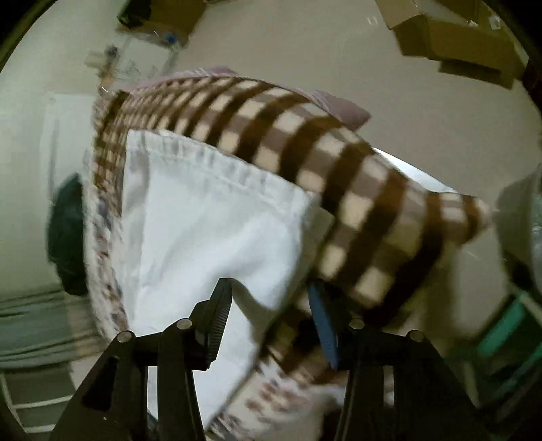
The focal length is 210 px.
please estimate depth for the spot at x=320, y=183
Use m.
0.11 meters.

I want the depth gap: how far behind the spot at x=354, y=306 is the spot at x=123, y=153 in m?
0.14 meters.

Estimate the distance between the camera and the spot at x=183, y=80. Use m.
0.20 meters.

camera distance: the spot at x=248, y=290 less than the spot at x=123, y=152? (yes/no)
Yes.

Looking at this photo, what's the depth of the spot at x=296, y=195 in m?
0.11 meters.

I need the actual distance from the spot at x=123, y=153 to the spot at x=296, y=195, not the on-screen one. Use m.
0.29 meters.

